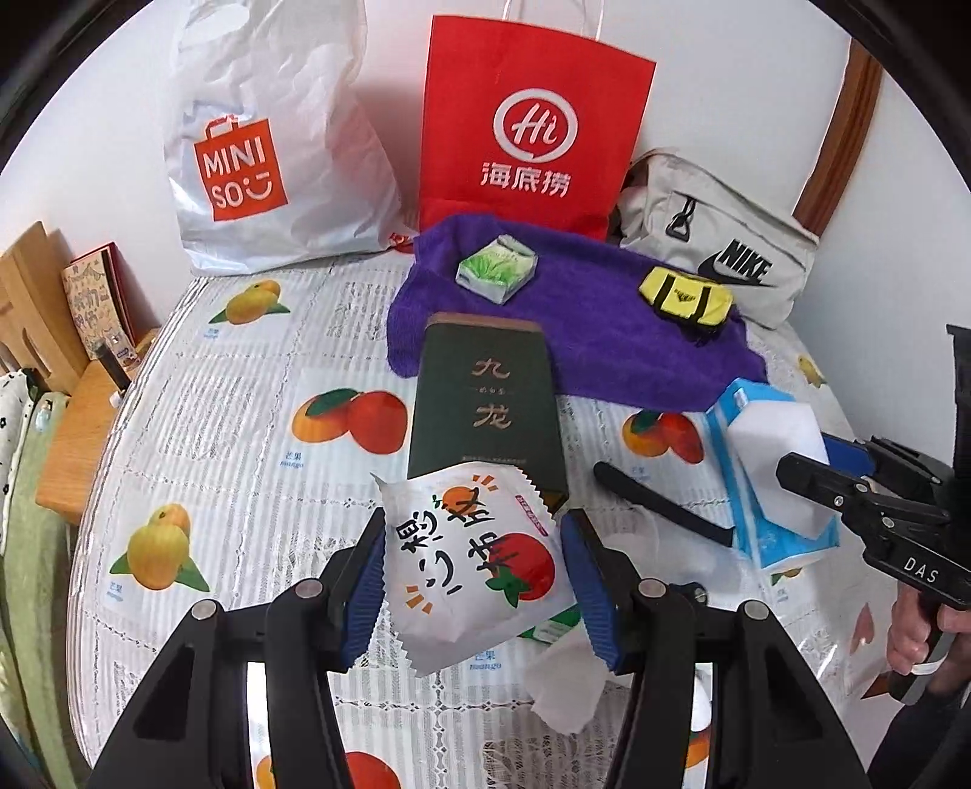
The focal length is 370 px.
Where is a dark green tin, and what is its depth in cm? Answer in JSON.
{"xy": [488, 406], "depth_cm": 19.3}
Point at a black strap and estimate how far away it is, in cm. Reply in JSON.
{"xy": [661, 504], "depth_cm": 24.4}
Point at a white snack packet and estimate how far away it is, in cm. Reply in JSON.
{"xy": [474, 558], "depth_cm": 10.6}
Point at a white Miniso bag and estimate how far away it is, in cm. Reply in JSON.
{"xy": [266, 152], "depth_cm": 20.6}
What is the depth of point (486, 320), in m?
0.232
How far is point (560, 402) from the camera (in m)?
0.284
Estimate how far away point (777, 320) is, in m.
0.424
